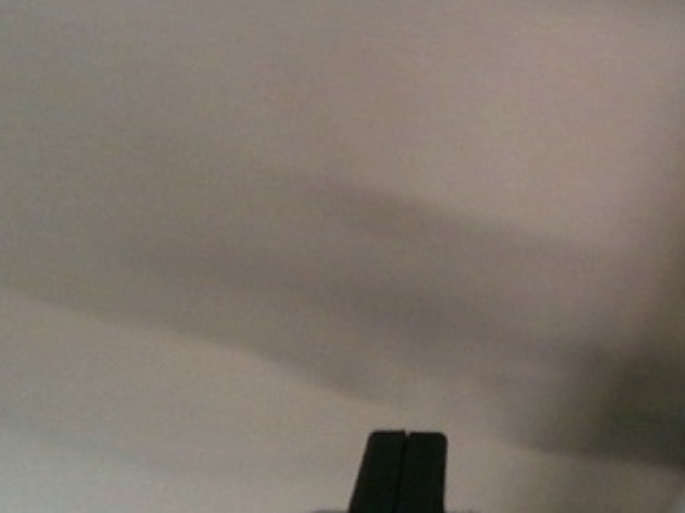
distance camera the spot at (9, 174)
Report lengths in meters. 0.188 meters
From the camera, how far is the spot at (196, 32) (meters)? 0.152 meters
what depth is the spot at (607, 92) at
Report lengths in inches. 5.2 inches
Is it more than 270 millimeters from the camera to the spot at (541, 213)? No
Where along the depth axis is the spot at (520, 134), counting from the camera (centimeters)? 14.3 centimeters
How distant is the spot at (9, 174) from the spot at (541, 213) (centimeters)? 11.5 centimeters
